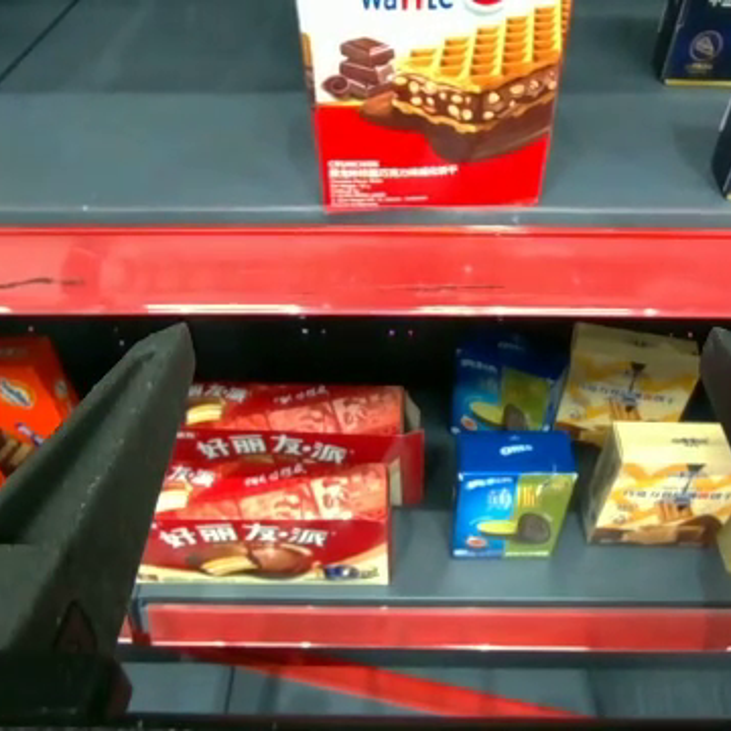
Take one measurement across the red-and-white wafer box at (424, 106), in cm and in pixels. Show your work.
True span: about 8.5 cm
Endpoints: (315, 106), (555, 106)
Apparent span = 555 - 315 = 240 px
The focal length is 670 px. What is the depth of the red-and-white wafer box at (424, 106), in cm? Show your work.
Depth = focal length * true span / apparent span = 670 * 8.5 / 240 = 23.7 cm
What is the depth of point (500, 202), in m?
0.26
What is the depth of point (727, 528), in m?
0.56
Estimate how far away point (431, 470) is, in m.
0.62
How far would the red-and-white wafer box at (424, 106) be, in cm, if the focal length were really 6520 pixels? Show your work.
Depth = focal length * true span / apparent span = 6520 * 8.5 / 240 = 230.9 cm
